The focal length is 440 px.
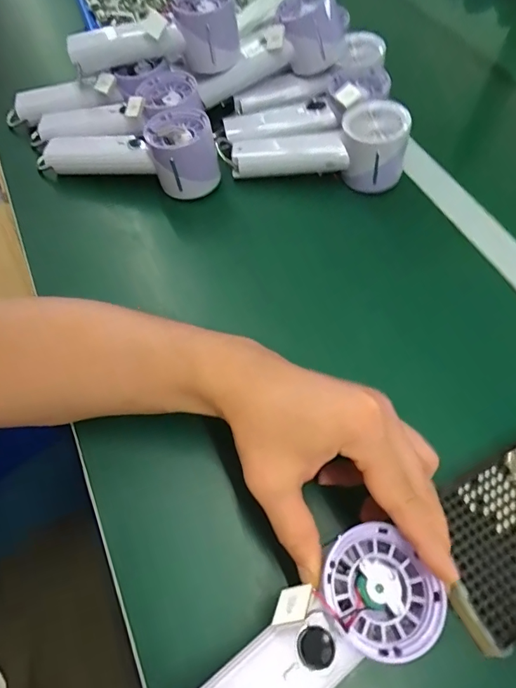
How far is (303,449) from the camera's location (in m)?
0.240

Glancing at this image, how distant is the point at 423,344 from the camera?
0.673m

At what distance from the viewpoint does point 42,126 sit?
46.8cm

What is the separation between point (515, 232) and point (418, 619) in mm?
867

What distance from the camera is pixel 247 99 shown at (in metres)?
0.499

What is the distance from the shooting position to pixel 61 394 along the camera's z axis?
29.8cm

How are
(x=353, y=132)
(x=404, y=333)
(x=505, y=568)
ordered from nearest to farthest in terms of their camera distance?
(x=505, y=568) → (x=353, y=132) → (x=404, y=333)

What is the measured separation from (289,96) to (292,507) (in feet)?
1.453

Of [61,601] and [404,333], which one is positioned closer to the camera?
[61,601]

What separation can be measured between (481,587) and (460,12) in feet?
3.342

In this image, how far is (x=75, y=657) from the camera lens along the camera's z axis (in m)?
0.399

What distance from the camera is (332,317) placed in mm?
641

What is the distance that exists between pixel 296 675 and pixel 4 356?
10.23 inches

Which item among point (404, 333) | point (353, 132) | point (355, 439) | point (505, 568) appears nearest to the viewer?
point (355, 439)

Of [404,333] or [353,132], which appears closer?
[353,132]

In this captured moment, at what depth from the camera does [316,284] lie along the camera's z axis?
0.605 meters

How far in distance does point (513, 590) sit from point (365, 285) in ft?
1.321

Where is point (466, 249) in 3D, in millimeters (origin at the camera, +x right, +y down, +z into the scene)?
(276, -126, 590)

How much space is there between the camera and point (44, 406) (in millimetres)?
308

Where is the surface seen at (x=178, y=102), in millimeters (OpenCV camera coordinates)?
(-79, -240, 435)

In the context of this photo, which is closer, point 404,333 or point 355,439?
point 355,439

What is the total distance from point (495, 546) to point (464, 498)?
0.032 metres

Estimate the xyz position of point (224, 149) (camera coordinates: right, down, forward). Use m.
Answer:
(-0.035, -0.206, 0.463)
